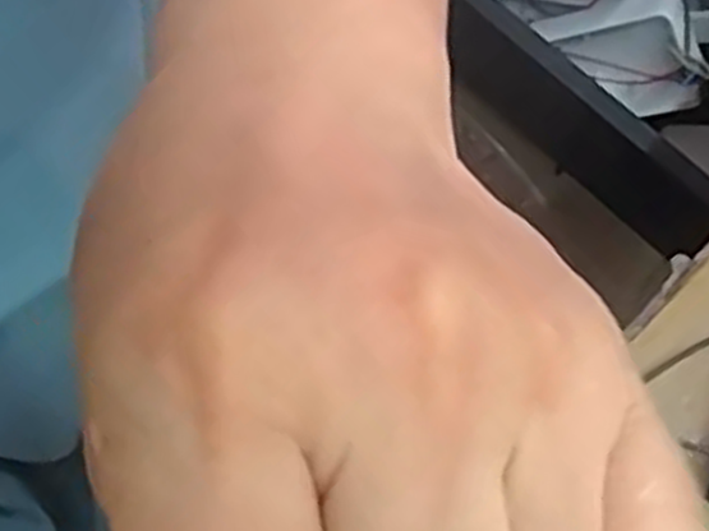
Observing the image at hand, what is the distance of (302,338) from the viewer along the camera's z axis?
10.1cm

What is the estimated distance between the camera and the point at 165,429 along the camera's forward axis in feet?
0.326

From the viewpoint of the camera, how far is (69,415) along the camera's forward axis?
0.415 metres

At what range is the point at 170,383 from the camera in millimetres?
100

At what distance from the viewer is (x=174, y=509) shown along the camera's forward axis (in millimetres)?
97

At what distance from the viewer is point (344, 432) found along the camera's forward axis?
0.101m

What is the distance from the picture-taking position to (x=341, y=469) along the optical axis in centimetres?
10.1

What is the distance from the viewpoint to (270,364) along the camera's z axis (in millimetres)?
100

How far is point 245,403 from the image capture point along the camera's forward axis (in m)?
0.098
